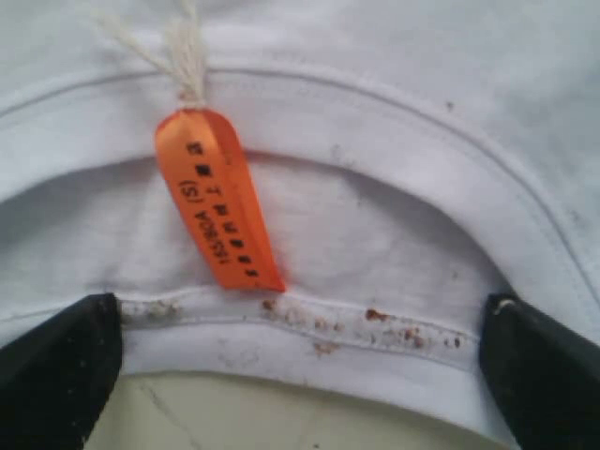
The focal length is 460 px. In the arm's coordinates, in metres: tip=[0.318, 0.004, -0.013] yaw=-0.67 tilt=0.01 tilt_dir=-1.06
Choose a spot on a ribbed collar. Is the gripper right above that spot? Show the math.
Ribbed collar: at (394, 127)
Going straight down, the gripper lands at: (304, 324)
Gap right in the image ≈ 0.021 m
Gap up in the image ≈ 0.051 m
Image right, in the arm's axes = (cos(yaw), sin(yaw)) = (cos(-0.67), sin(-0.67)) = (0.784, -0.621)
Image up, in the arm's axes = (-sin(yaw), cos(yaw)) = (0.621, 0.784)
Move = gap right × image right + gap up × image up = 0.021 × (0.784, -0.621) + 0.051 × (0.621, 0.784) = (0.048, 0.027) m
Goal = tip + move = (0.318, 0.004) + (0.048, 0.027) = (0.366, 0.031) m
Length of the move = √(0.048² + 0.027²) = 0.055 m
Lined up (within 0.02 m)? 0.055 ≥ 0.02, so no
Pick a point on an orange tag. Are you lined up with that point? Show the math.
Orange tag: at (220, 201)
Going straight down, the gripper lands at: (304, 324)
Gap right in the image ≈ -0.018 m
Gap up in the image ≈ 0.038 m
Image right, in the arm's axes = (cos(yaw), sin(yaw)) = (cos(-0.67), sin(-0.67)) = (0.784, -0.621)
Image up, in the arm's axes = (-sin(yaw), cos(yaw)) = (0.621, 0.784)
Move = gap right × image right + gap up × image up = -0.018 × (0.784, -0.621) + 0.038 × (0.621, 0.784) = (0.009, 0.041) m
Goal = tip + move = (0.318, 0.004) + (0.009, 0.041) = (0.327, 0.045) m
Length of the move = √(0.009² + 0.041²) = 0.042 m
Lined up (within 0.02 m)? 0.042 ≥ 0.02, so no
